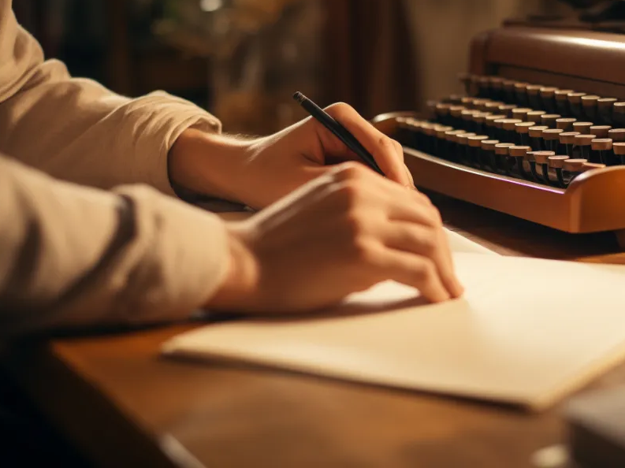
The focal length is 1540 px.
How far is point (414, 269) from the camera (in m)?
0.82
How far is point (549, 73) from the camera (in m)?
1.19
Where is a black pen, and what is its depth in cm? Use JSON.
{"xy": [337, 130], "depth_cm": 98.1}
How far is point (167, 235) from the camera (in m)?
0.78
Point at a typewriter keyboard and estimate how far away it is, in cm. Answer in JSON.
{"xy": [555, 132], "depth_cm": 102.9}
